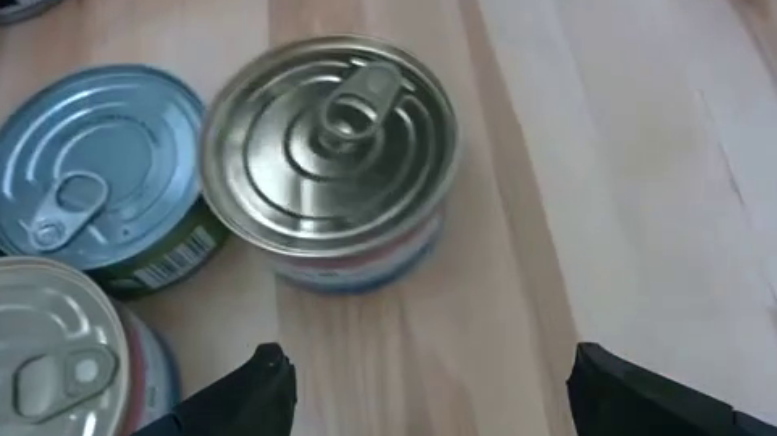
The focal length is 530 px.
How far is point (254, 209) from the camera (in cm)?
16.3
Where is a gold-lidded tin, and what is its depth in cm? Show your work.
Location: (330, 155)
Edge pixels: (204, 136), (450, 185)
Apparent span = √((450 − 204)² + (185 − 136)²) = 251 px
Physical span ≈ 8.3 cm
Distance from the camera = focal length × physical span ÷ apparent span = 530 × 8.3 ÷ 251 = 17.5 cm
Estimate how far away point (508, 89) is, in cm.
22.5
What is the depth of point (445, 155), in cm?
16.5
